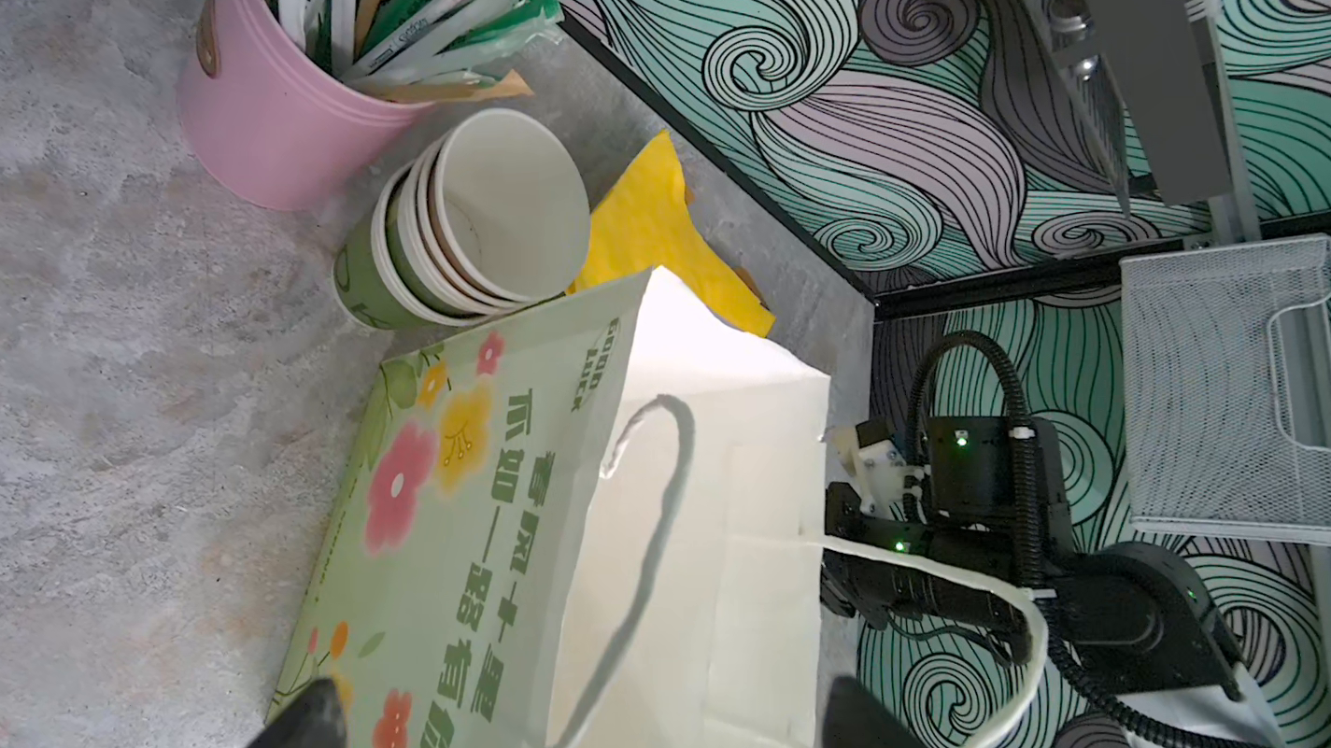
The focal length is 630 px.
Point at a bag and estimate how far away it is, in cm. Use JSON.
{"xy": [476, 578], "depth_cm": 23.6}
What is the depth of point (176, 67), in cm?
36.5
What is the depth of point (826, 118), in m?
0.678
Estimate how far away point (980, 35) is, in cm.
55.8
